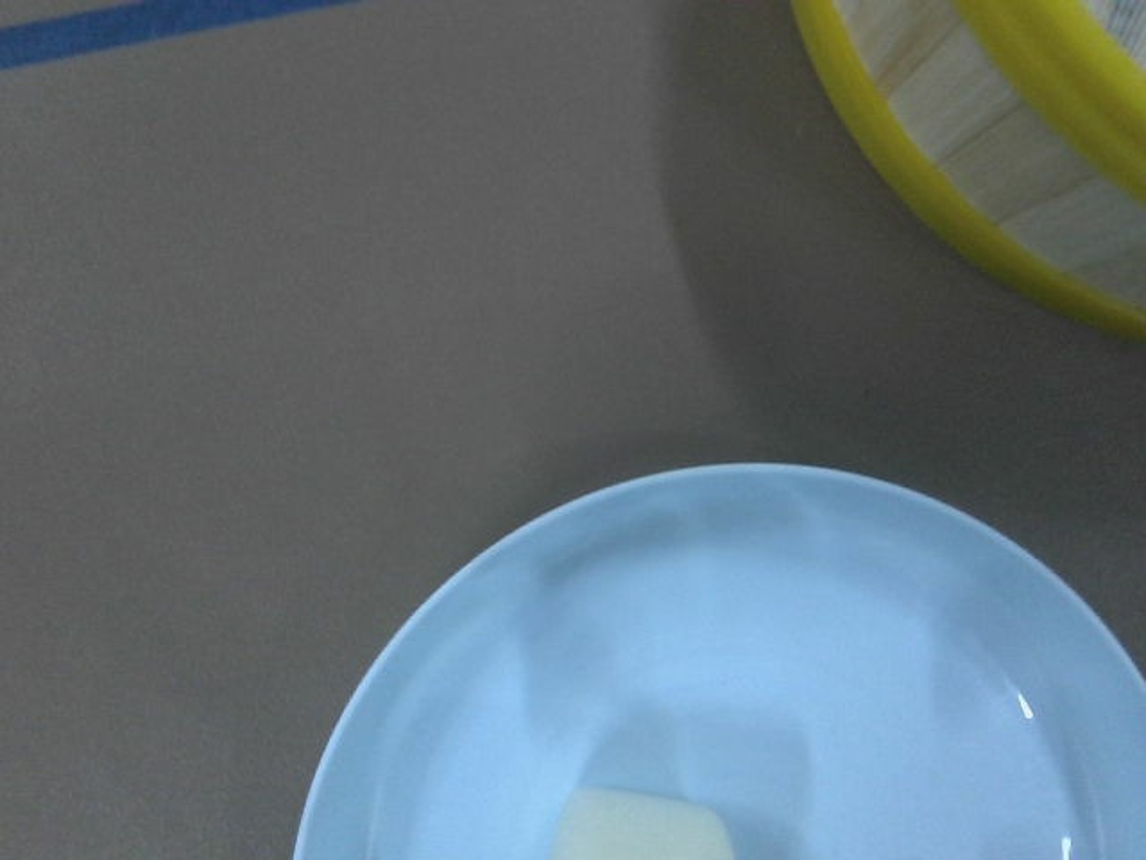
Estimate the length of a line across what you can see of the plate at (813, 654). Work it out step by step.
Real size ~ 14.5 cm
Edges: (376, 662), (1130, 662)
Apparent size = 1130 - 376 = 754 px
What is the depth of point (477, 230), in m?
0.185
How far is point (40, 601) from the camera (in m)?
0.182
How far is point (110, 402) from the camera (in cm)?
18.3
